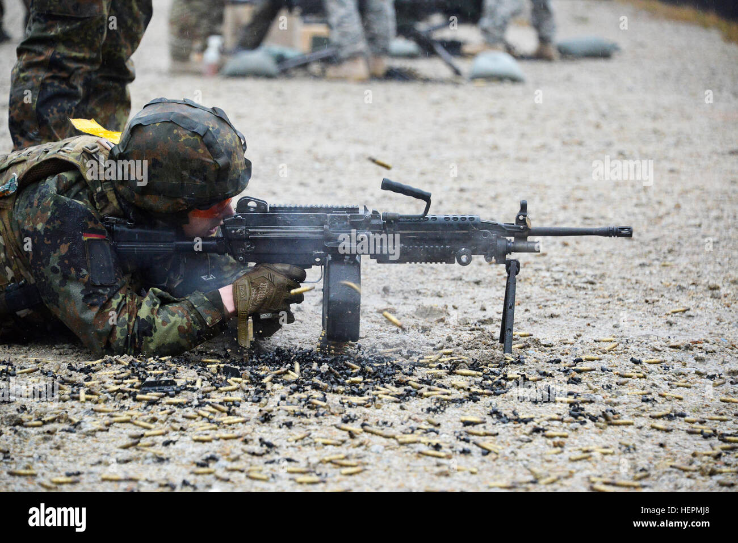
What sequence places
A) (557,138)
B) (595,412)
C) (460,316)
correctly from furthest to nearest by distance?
(557,138), (460,316), (595,412)

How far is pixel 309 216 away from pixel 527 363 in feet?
4.98

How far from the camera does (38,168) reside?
4.03 metres

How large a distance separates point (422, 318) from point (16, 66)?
343 cm

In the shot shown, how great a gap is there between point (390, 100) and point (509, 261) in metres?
8.64

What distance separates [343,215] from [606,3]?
2480 centimetres

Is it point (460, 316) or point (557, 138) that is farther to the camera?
point (557, 138)

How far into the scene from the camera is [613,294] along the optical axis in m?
5.79

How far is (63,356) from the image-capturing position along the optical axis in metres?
4.35

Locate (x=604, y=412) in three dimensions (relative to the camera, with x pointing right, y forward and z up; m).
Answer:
(1.17, 3.76, -0.70)

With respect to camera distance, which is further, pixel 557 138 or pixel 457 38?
pixel 457 38

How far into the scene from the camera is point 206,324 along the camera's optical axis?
4.12m

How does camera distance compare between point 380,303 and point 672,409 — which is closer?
point 672,409

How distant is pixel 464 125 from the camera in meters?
11.2

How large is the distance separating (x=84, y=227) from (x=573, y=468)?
2.70 meters

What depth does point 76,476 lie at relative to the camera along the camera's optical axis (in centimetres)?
313

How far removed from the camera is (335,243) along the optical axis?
13.8 ft

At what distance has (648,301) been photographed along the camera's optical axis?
5.62m

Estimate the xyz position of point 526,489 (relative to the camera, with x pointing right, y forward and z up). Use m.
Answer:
(0.65, 3.11, -0.90)

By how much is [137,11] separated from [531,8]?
12412 millimetres

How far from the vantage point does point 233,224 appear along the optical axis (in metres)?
4.16

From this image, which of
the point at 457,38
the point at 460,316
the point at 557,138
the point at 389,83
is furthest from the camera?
the point at 457,38

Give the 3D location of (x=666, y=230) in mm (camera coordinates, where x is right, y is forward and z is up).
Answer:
(2859, 7309, 399)
